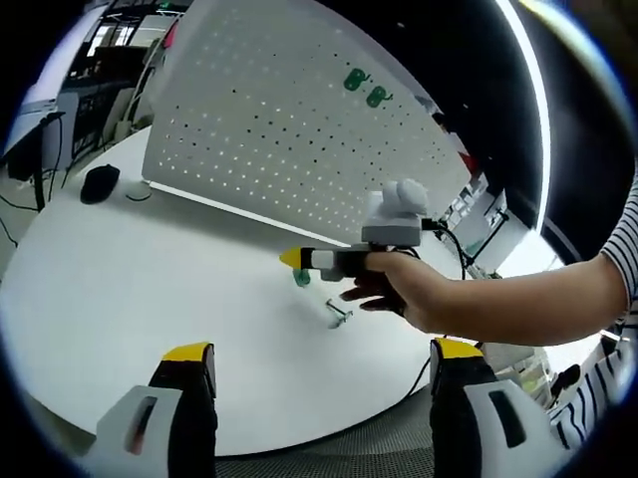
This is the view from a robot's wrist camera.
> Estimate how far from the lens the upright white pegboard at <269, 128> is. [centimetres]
29.4 centimetres
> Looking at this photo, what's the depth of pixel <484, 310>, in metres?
0.148 metres
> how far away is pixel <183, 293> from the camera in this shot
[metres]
0.203 metres
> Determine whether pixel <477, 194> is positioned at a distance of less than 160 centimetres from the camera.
no
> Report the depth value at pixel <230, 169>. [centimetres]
32.0 centimetres
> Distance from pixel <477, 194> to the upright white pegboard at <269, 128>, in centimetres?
520.5 centimetres
